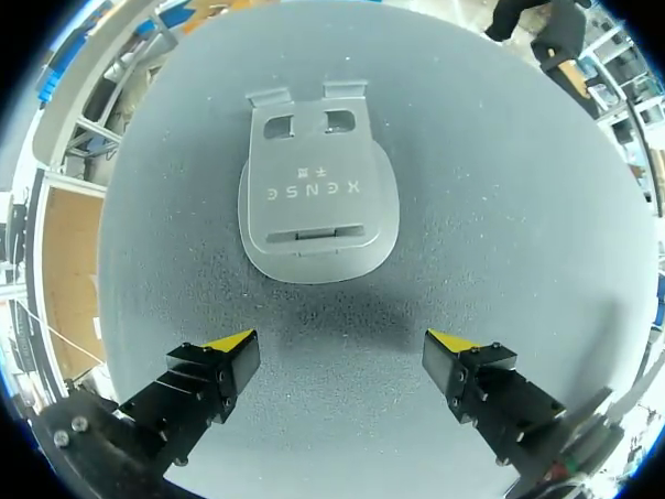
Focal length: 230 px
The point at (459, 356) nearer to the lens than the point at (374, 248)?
Yep.
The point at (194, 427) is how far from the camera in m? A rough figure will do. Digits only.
0.04
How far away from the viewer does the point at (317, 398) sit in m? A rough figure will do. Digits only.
0.12
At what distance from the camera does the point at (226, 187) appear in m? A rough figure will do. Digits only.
0.12
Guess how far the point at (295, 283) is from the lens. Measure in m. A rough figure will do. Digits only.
0.12
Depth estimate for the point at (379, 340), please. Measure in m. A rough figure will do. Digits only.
0.12
